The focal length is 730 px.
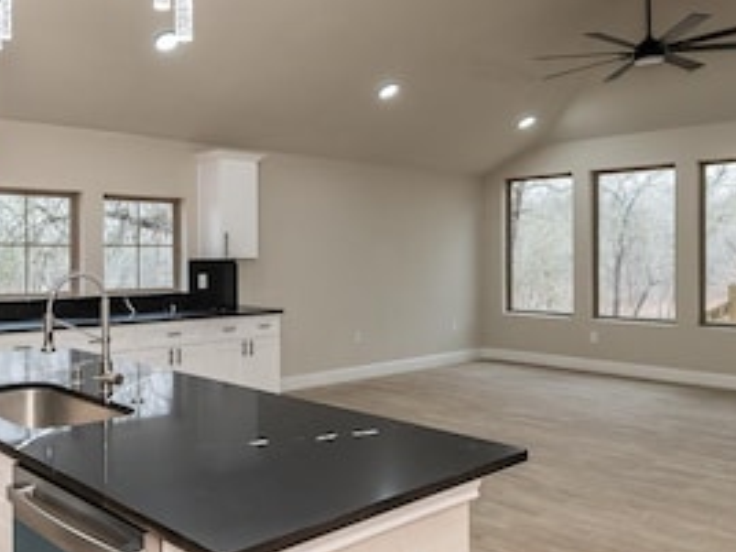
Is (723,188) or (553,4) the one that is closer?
(553,4)

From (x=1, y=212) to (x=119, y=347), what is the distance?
4.59 ft

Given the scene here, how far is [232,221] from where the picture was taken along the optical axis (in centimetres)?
645

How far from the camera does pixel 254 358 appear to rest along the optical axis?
6404mm

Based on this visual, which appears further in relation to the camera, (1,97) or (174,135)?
(174,135)

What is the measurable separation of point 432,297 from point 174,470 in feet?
25.5

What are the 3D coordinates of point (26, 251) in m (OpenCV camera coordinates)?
(-2.70, -0.19, 5.32)

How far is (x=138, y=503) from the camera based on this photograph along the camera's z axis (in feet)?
4.61

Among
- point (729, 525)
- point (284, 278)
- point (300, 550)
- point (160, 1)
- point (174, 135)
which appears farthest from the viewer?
point (284, 278)

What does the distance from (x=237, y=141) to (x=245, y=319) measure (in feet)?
5.66

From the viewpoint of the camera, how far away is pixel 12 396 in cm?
254

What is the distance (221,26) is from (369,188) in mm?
3725

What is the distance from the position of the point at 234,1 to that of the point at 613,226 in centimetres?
588

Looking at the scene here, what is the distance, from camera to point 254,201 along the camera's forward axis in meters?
6.67

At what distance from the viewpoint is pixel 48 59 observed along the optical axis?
4.54 m

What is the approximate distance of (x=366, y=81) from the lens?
6.49m

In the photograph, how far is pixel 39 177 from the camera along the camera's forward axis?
528cm

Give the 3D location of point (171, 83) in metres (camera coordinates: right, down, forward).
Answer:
(-1.52, -1.47, 5.37)

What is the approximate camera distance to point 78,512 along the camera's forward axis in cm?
151

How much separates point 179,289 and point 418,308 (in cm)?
349

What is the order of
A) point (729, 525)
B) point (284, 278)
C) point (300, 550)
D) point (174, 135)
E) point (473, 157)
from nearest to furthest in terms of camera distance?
point (300, 550) < point (729, 525) < point (174, 135) < point (284, 278) < point (473, 157)

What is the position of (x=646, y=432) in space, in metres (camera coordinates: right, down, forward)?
(2.02, 1.19, 6.37)
